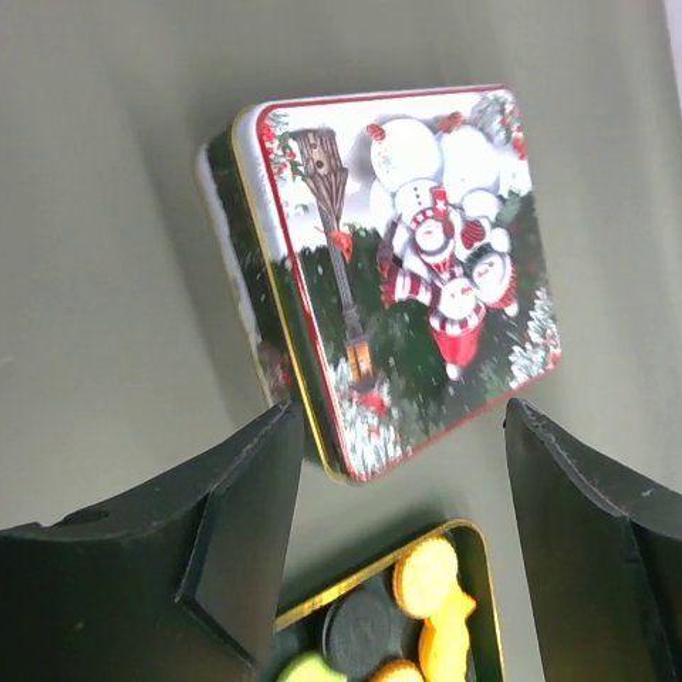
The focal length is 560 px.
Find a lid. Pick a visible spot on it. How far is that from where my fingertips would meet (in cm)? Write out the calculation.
Where the fingertips would meet: at (402, 413), depth ~ 14.9 cm
Lid: at (394, 202), depth ~ 25.5 cm
Forward = object depth - fingertip depth = 25.5 - 14.9 = 10.6 cm
Right of the fingertips ~ -0.3 cm
Down from the fingertips ~ -8.3 cm
Straight-line distance = sqrt(forward**2 + right**2 + down**2) = sqrt(10.6**2 + (-0.3)**2 + (-8.3)**2) = 13.5 cm
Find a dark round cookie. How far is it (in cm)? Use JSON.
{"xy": [355, 625], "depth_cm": 30.5}
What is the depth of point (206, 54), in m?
0.262
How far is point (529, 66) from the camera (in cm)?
40.5
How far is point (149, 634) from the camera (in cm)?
6.5
